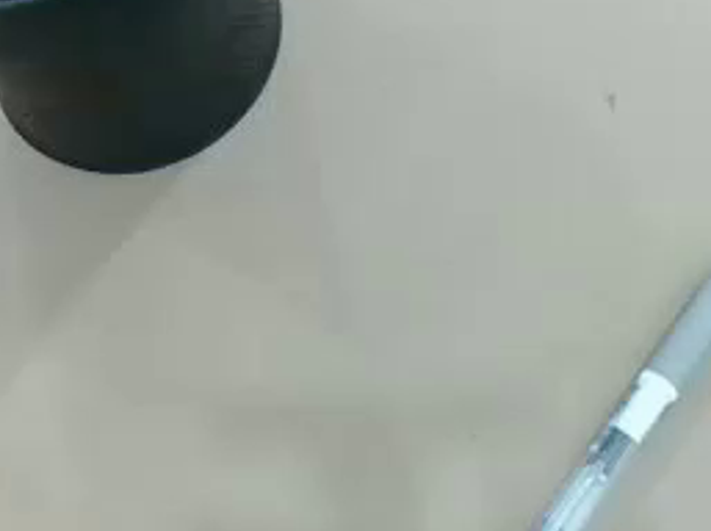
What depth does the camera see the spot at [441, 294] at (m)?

0.252 meters

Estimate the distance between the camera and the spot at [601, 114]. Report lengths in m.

0.263 meters

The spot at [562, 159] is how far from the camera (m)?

0.260 meters

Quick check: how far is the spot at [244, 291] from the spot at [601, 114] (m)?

0.105 meters

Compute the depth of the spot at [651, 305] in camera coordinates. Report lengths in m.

0.252 meters

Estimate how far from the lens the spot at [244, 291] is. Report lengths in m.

0.253 meters

